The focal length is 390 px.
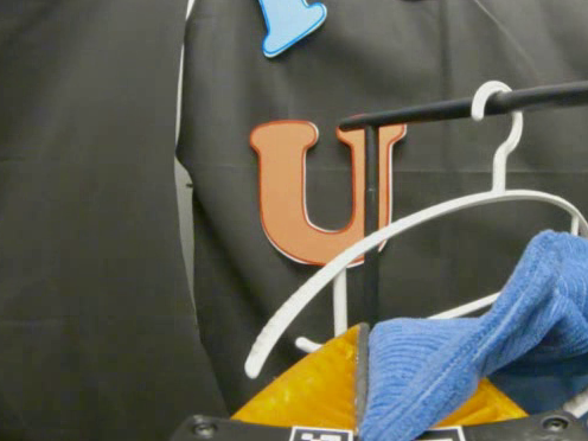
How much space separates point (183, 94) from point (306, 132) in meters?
0.307

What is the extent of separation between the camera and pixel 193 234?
793 mm

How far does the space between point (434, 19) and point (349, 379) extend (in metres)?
0.593

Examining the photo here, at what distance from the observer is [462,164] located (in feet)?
1.684

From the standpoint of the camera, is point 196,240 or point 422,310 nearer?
point 422,310

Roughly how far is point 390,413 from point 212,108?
717 mm

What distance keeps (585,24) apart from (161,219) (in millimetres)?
820

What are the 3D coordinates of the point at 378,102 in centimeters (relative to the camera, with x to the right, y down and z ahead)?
(12.9, -20.9, 55.4)

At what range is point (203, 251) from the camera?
788 millimetres

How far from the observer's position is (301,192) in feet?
2.115

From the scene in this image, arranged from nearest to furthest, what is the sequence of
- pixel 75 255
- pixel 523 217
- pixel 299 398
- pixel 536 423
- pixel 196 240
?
1. pixel 536 423
2. pixel 299 398
3. pixel 523 217
4. pixel 75 255
5. pixel 196 240

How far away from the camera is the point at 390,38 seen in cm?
52.6

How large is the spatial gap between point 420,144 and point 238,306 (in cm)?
51.7

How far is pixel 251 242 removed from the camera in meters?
0.721

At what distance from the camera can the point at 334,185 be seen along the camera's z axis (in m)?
0.616

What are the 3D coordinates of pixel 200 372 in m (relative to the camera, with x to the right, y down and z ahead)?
(-0.222, 0.386, 0.770)

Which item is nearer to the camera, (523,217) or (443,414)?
(443,414)

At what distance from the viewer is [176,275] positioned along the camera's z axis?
73.4cm

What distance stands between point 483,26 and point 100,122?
0.672m

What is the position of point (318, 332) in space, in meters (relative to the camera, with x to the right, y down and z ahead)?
(0.036, 0.238, 0.680)

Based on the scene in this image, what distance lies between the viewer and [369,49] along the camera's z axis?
0.546 metres

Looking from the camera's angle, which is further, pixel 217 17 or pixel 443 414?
pixel 217 17

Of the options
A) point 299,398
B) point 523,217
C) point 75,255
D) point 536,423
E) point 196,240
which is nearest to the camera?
point 536,423
